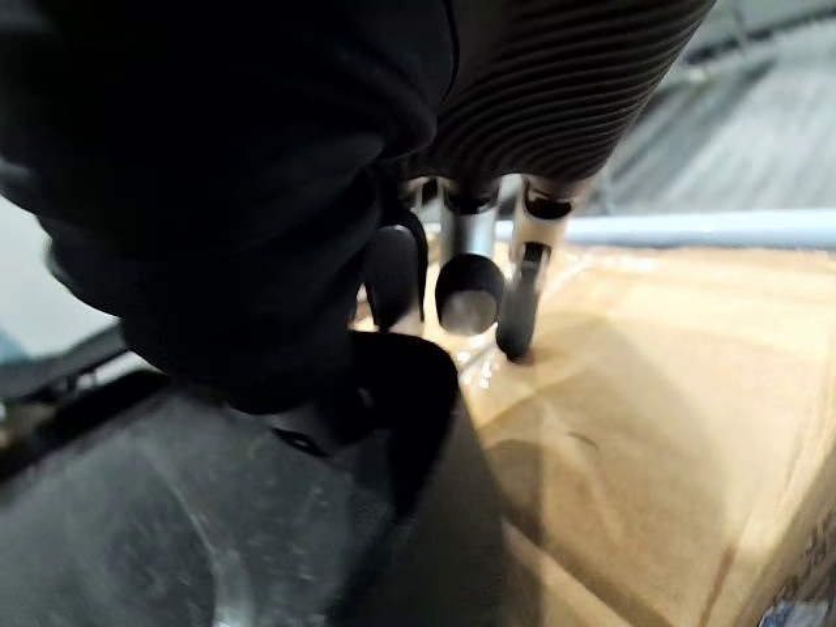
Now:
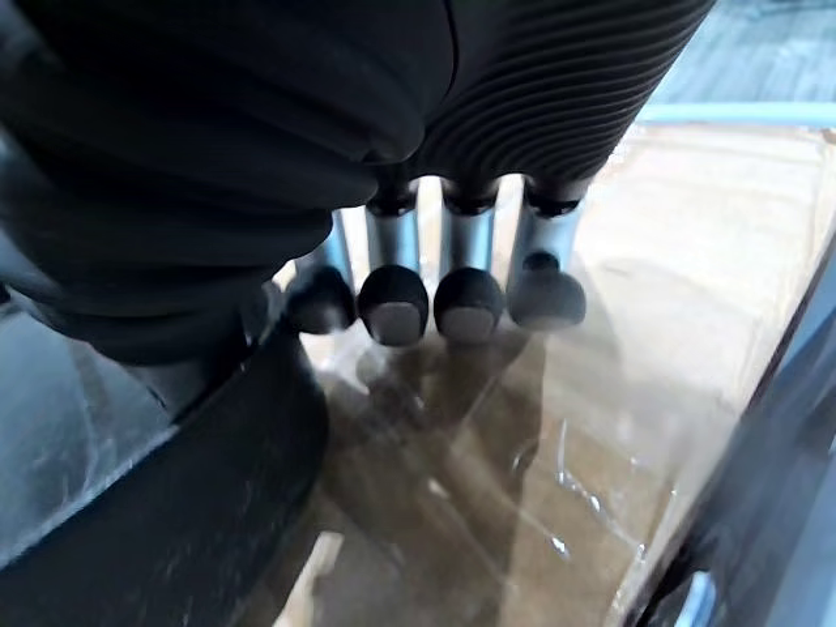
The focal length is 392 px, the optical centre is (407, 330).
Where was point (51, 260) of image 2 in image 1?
on the gripper
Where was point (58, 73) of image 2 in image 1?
on the gripper
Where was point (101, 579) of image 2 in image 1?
on the gripper
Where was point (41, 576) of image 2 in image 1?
on the gripper
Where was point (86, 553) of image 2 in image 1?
on the gripper
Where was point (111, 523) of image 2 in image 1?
on the gripper
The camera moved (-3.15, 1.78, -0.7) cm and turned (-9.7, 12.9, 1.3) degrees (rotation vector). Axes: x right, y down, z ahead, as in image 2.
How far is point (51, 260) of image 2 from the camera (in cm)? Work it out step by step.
Match in image 1: it moves with the camera, so can't triangulate
Depth by eye ≈ 5.2 cm
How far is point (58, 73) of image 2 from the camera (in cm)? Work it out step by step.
Match in image 1: it moves with the camera, so can't triangulate
Depth by eye ≈ 3.8 cm
